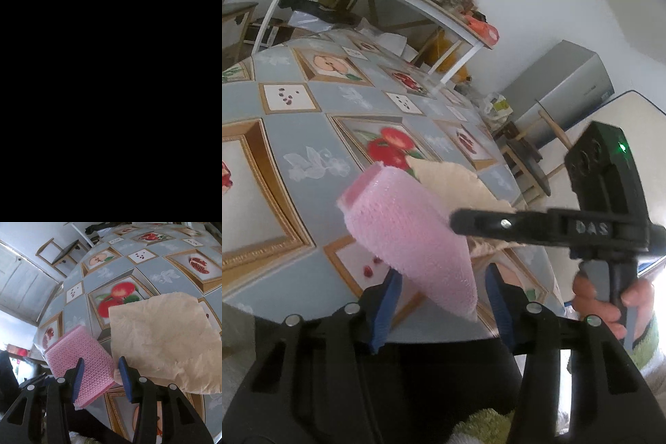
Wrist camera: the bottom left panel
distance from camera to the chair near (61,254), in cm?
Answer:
99.7 centimetres.
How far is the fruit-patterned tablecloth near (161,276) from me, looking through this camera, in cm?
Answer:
16.6 centimetres.
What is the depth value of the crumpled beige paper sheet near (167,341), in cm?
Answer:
12.5 centimetres.
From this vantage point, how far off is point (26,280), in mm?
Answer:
1098 millimetres.
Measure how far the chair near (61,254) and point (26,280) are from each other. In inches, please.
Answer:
27.6 inches.
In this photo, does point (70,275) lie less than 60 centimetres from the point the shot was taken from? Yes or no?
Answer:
Yes.
